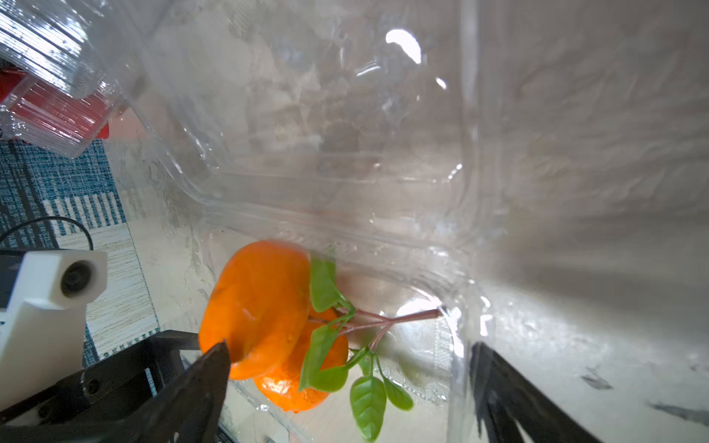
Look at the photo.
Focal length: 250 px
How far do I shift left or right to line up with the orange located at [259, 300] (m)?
left by 0.042 meters
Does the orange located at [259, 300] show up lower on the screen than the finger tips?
no
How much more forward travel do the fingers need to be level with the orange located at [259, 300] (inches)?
0.9 inches
